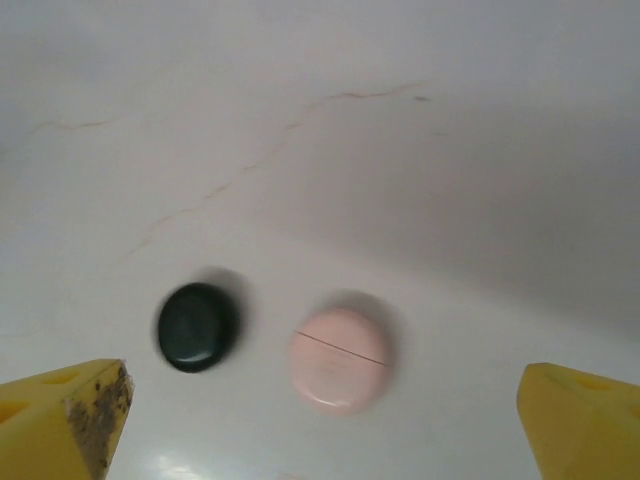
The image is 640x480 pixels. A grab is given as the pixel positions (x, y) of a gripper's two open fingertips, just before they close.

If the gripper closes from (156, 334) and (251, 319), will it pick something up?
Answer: Yes

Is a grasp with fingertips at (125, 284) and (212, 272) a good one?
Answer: No

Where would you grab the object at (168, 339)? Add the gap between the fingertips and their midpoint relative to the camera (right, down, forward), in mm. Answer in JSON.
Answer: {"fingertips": [[195, 391], [206, 265]], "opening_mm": 71, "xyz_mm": [-66, 50, 223]}

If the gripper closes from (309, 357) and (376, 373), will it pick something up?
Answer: No

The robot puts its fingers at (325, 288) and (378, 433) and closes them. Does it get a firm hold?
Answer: Yes

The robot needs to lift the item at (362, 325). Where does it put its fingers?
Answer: [[327, 290], [360, 435]]

